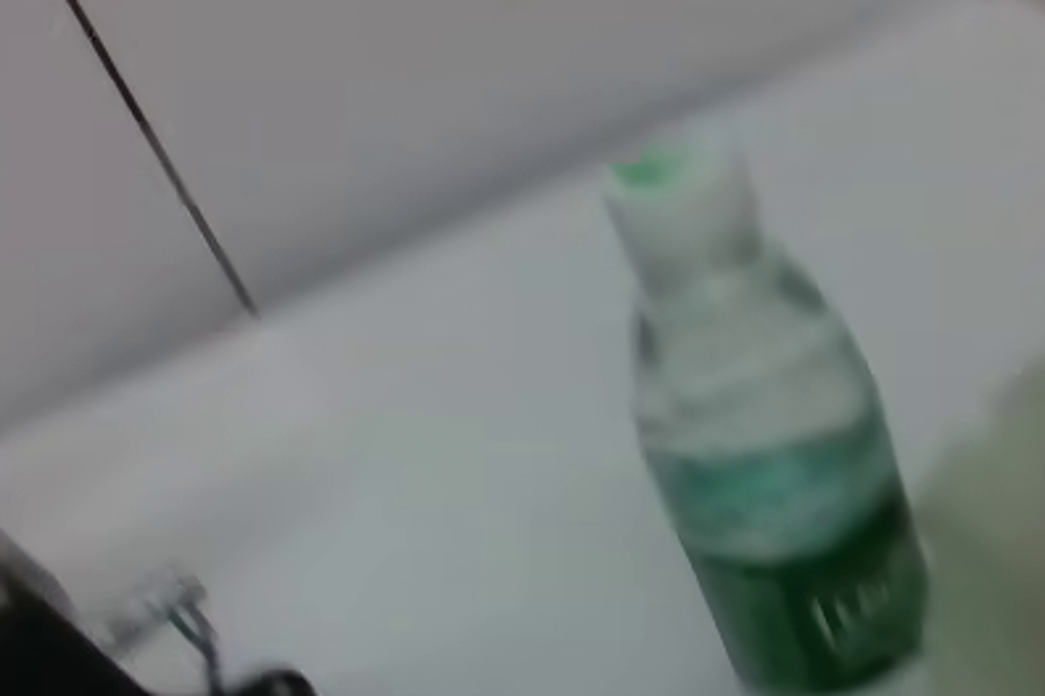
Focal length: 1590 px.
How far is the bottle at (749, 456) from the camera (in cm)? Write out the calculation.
True size ~ 5.6 cm
Endpoints: (658, 487), (879, 414)
Size in the image = sqrt((879 - 658)**2 + (487 - 414)**2) = 233 px
Depth = focal length * true size / size in the image = 1590 * 5.6 / 233 = 38.2 cm
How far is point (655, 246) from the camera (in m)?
0.347
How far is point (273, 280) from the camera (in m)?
0.794
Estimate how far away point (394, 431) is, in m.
0.649
